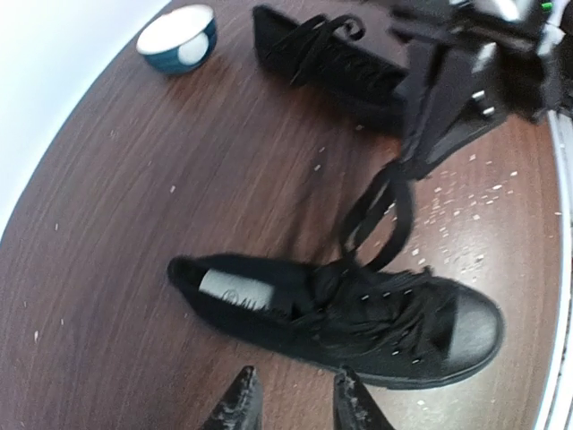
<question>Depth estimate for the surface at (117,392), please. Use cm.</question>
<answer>around 22.6 centimeters</answer>
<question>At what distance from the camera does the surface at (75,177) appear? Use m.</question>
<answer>around 0.327 meters</answer>
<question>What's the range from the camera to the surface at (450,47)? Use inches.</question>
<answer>around 4.8 inches</answer>
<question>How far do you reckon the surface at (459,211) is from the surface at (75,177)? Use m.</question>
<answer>around 0.457 meters</answer>
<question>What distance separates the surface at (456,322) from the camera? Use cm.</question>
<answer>around 18.1 centimeters</answer>
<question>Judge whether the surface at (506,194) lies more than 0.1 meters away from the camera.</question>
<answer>yes</answer>
